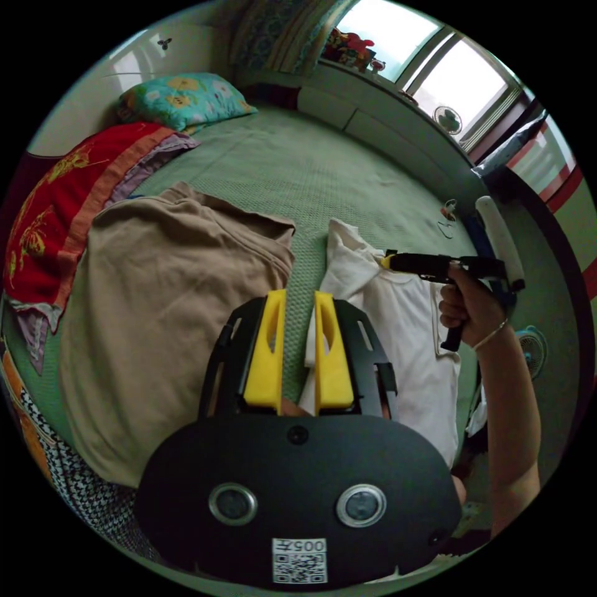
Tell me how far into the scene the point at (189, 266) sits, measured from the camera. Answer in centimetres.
I'd say 18.4 cm.

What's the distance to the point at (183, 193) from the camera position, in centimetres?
It's about 19.3 cm away.

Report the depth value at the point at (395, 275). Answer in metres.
0.391 m, roughly.

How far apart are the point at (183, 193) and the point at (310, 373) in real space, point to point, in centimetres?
Around 33.1 cm, point to point.

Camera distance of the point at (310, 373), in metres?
Roughly 0.255 m.

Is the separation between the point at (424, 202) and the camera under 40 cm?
No.

